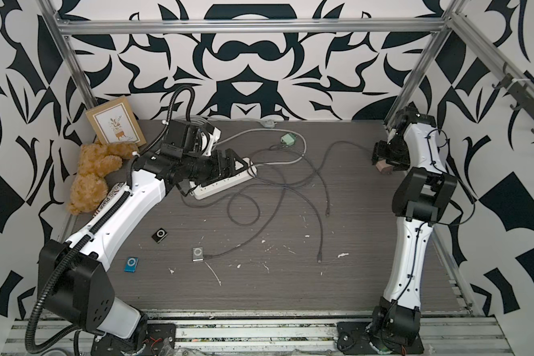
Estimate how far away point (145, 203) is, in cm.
52.5
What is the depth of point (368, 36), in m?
0.993
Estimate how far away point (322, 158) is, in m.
1.123
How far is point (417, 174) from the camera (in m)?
0.678
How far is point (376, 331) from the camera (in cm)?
69.1
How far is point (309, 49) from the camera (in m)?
1.027
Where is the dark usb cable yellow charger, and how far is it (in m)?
(287, 186), 1.030 m
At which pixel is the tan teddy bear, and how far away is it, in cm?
(97, 161), 99.0 cm
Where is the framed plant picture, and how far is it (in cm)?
(114, 121), 107.0 cm
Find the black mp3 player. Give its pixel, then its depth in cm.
(160, 234), 92.1 cm
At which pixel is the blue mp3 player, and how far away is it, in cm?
(131, 263), 86.5 cm
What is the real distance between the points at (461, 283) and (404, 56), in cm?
73.3
